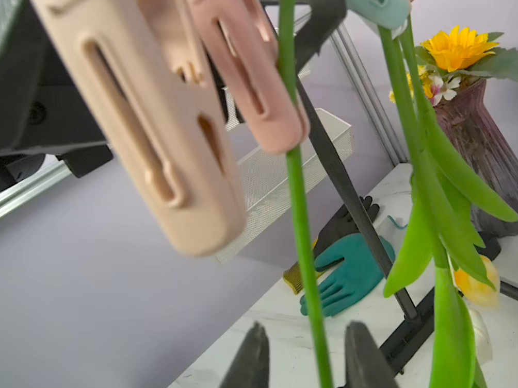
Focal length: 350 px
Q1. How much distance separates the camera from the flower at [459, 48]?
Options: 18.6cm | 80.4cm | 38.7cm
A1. 38.7cm

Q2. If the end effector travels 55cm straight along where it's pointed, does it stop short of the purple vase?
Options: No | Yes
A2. No

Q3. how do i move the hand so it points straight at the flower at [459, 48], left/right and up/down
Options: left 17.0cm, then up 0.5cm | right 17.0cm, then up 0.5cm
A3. right 17.0cm, then up 0.5cm

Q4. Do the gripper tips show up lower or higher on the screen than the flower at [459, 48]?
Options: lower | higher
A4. lower

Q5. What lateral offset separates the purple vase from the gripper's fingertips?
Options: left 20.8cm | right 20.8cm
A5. right 20.8cm

